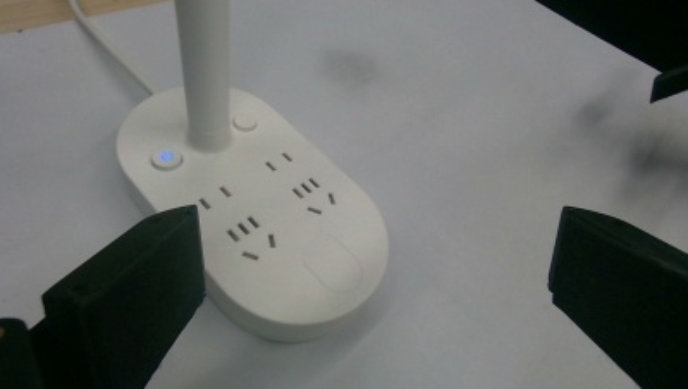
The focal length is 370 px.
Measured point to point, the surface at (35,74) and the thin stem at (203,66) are 173 millimeters apart.
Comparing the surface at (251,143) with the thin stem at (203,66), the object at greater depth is the surface at (251,143).
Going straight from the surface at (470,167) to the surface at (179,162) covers 217 millimeters.
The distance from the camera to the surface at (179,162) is 202 millimeters.
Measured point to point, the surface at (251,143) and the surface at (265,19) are 194 millimeters apart.
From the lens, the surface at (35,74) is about 254 millimeters away.
